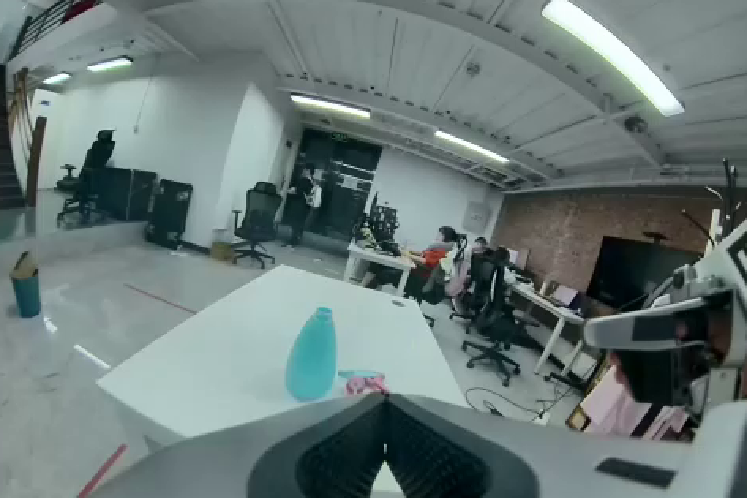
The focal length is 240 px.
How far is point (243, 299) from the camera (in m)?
0.592
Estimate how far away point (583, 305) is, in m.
2.370
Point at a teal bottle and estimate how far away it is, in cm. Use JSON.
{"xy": [310, 378], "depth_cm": 33.1}
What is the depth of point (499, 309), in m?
2.115
